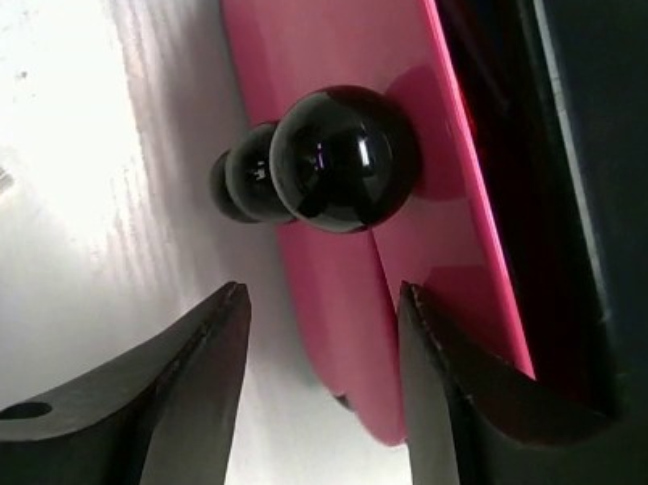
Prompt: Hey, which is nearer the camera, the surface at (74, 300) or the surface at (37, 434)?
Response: surface at (37, 434)

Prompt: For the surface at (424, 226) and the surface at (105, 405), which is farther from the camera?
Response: surface at (424, 226)

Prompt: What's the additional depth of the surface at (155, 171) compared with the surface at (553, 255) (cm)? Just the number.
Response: 14.6

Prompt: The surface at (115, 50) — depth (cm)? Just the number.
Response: 25.9

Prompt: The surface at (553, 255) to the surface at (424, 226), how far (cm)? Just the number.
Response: 2.7

